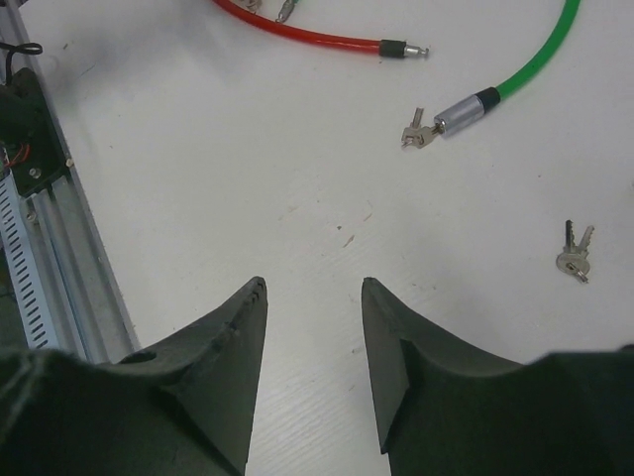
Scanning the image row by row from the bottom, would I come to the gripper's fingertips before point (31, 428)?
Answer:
no
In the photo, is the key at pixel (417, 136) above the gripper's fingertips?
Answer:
yes
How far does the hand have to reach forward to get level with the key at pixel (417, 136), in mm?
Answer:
roughly 219 mm
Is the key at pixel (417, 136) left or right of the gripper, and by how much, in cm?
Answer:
9.2 cm right
